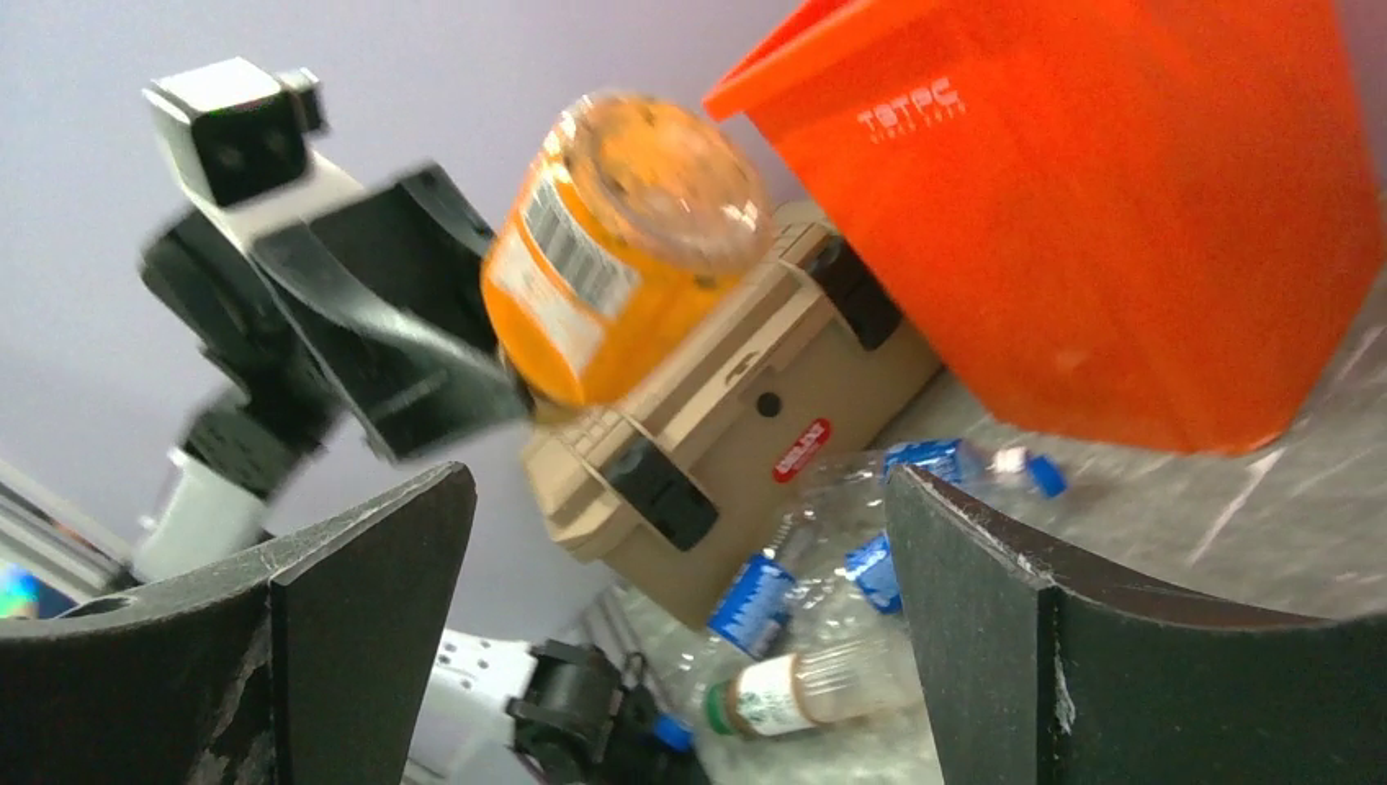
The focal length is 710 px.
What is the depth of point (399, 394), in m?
0.27
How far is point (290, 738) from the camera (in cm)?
8.4
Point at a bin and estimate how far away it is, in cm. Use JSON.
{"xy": [1081, 162], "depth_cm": 36.3}
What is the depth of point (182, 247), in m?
0.31
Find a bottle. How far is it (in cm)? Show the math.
Position in the image: (849, 679)
Opposite edges: (800, 652), (818, 727)
Size in the image = sqrt((818 - 800)**2 + (727 - 652)**2) = 77 px
Physical size ~ 5.2 cm
Depth = focal length * physical size / size in the image = 710 * 5.2 / 77 = 47.9 cm
